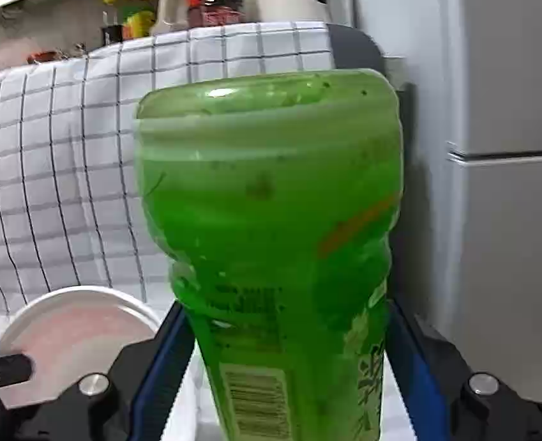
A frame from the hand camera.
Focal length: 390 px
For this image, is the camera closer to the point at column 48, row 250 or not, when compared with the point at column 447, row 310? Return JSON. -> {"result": true}
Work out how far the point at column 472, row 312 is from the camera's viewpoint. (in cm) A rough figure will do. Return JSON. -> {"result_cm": 54}
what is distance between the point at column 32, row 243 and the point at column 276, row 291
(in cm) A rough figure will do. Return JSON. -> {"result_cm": 49}
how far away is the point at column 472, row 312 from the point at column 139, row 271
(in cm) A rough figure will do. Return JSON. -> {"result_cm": 49}
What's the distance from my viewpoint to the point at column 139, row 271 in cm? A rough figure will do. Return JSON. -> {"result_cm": 50}
